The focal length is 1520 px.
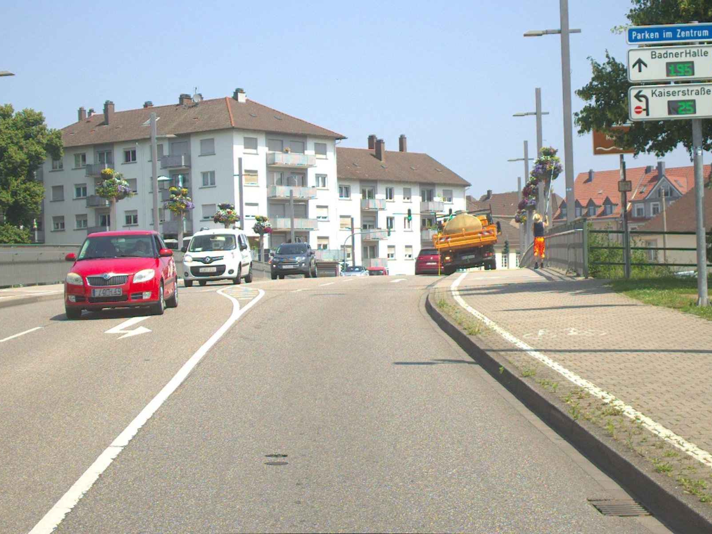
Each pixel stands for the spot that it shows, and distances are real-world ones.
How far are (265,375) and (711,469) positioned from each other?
24.4 ft

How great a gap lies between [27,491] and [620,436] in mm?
3983

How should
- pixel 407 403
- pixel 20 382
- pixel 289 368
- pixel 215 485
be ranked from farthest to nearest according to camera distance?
pixel 289 368 > pixel 20 382 > pixel 407 403 > pixel 215 485

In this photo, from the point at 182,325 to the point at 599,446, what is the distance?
1316 centimetres

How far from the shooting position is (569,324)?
66.7ft

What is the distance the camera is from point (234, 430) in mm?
11758

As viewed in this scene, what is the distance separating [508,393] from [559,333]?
15.4 ft

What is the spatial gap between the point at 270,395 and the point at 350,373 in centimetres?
217

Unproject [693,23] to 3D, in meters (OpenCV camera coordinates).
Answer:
(5.87, -4.20, 26.60)

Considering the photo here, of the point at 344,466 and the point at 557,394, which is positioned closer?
the point at 344,466

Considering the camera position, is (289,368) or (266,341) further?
(266,341)

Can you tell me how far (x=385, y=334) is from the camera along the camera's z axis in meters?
21.5

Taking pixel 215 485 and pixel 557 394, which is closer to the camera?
pixel 215 485

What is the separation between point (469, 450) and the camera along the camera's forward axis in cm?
1085

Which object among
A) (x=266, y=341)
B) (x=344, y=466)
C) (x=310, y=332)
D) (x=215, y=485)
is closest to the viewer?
(x=215, y=485)

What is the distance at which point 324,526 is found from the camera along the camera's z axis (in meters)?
8.14

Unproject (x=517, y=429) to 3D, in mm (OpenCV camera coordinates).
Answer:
(1260, 1261, 11908)

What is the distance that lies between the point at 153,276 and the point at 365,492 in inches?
676

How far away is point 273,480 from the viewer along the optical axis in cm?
957

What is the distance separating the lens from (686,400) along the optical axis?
39.9ft

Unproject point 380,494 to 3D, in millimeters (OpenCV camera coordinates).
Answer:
(147, 1337, 9031)

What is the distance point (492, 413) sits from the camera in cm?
1288

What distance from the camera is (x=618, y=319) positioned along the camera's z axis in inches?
812
